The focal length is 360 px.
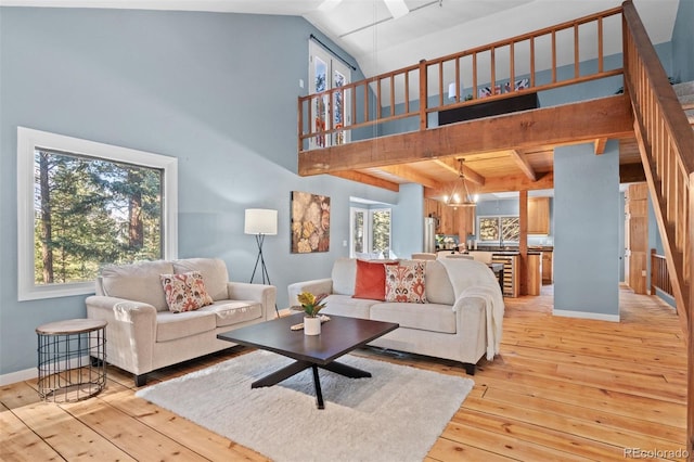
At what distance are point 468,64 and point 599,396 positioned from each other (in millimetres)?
6377

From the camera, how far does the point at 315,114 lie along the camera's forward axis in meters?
6.14

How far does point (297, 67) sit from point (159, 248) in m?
3.57

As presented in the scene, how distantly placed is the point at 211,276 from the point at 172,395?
149 centimetres

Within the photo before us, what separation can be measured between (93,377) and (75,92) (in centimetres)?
246

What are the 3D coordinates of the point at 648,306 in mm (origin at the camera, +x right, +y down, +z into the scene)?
(4868, 1215, 5832)

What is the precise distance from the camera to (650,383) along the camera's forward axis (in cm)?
278

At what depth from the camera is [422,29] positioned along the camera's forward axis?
21.3 ft

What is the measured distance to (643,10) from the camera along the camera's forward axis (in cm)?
544

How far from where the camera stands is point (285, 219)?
18.4 ft

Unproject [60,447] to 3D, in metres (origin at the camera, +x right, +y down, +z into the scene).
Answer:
(-1.55, 1.17, 1.95)

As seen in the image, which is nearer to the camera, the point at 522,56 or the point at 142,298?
the point at 142,298

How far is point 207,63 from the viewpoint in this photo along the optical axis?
171 inches

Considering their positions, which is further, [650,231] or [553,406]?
[650,231]

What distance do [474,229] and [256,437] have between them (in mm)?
9527

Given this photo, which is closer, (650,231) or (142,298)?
(142,298)

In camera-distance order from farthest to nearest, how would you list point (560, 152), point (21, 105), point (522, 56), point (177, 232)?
point (522, 56) → point (560, 152) → point (177, 232) → point (21, 105)

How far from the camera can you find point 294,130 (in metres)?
5.73

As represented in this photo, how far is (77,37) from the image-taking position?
3197mm

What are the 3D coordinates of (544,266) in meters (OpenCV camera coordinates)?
(4.97, 0.89, 9.09)

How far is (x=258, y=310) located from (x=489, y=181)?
5895 millimetres

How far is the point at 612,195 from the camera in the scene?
16.2 ft

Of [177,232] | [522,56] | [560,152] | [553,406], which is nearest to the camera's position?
[553,406]
